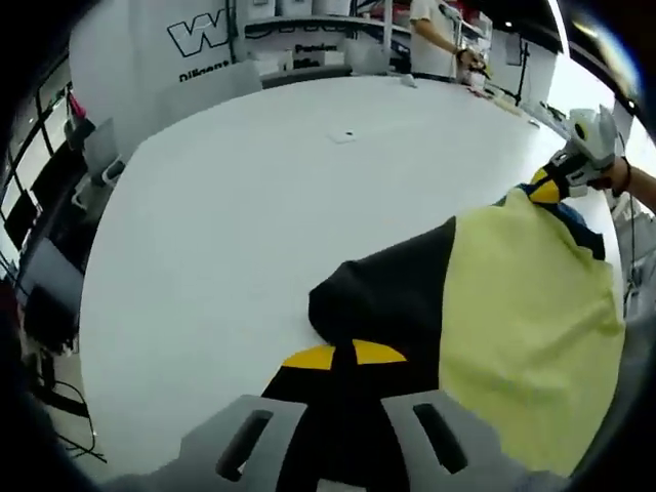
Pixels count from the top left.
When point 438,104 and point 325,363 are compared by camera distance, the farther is point 438,104.
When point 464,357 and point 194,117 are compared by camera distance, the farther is point 194,117.
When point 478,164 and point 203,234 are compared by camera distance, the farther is point 478,164.
